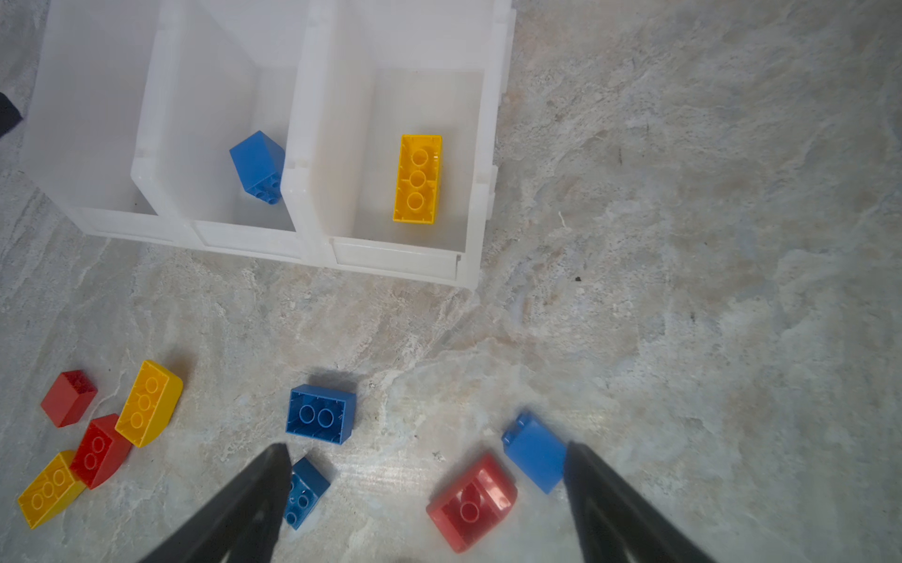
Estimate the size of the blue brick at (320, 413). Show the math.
Actual size ≈ 5.3 cm
Edge pixels: (289, 407), (353, 420)
Size in pixels = √((353 - 289)² + (420 - 407)²) = 65 px
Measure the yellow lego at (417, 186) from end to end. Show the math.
Actual size ≈ 6.5 cm
Edge pixels: (414, 223), (423, 135)
Size in pixels = √((423 - 414)² + (223 - 135)²) = 88 px
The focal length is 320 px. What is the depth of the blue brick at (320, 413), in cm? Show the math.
Distance = focal length × actual size / size in pixels = 320 × 5.3 / 65 = 26.1 cm
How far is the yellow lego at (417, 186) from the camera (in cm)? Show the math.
Distance = focal length × actual size / size in pixels = 320 × 6.5 / 88 = 23.6 cm
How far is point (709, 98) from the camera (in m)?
0.23
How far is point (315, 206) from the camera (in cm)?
20.6
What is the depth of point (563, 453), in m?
0.22
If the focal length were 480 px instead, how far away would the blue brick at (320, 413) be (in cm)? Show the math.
Distance = focal length × actual size / size in pixels = 480 × 5.3 / 65 = 39.1 cm
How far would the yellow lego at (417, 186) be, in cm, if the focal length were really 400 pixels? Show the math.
Distance = focal length × actual size / size in pixels = 400 × 6.5 / 88 = 29.5 cm
